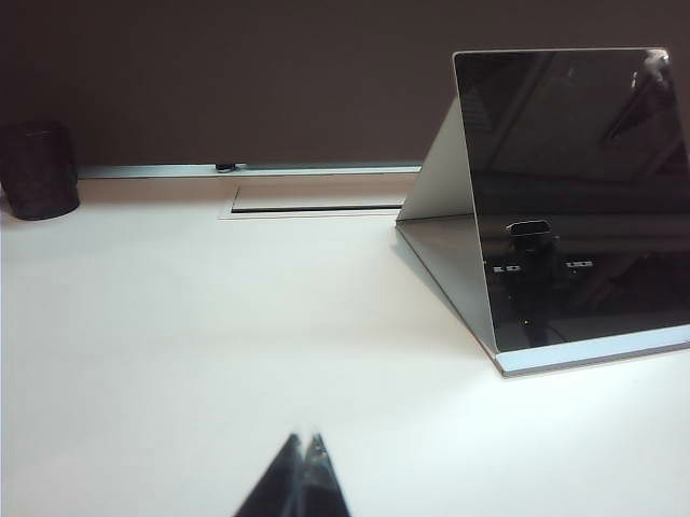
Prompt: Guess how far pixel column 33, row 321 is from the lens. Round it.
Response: 39 cm or so.

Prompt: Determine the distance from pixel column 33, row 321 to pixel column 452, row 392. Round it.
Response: Approximately 33 cm.

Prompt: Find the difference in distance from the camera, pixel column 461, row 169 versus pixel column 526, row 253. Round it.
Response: About 8 cm.

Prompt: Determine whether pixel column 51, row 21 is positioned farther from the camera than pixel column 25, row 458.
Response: Yes.

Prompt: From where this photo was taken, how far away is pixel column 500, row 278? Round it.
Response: About 37 cm.

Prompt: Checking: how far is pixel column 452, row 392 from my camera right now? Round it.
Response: Roughly 32 cm.

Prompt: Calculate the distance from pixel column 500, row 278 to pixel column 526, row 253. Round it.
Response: Roughly 3 cm.

